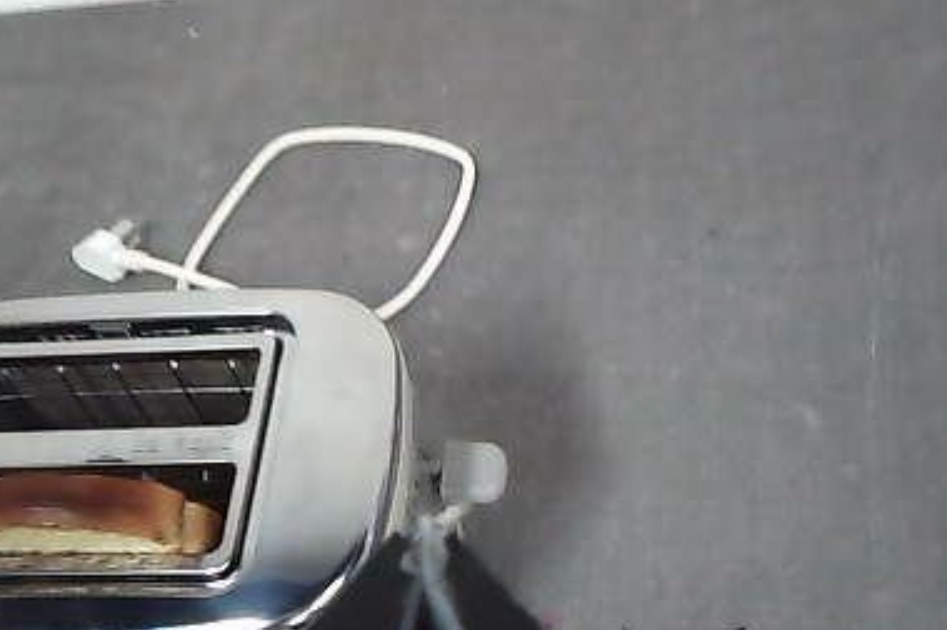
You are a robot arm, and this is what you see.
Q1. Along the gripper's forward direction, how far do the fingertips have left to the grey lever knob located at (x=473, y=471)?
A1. 27.9 centimeters

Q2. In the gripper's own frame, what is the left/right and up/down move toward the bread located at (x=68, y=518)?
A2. Left 12.0 centimeters / down 11.5 centimeters

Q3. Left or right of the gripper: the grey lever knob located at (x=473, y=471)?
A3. Right

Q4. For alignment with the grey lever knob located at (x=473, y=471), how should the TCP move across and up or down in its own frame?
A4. Right 1.3 centimeters / down 13.8 centimeters

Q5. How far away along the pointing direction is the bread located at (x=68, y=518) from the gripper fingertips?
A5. 20.4 centimeters

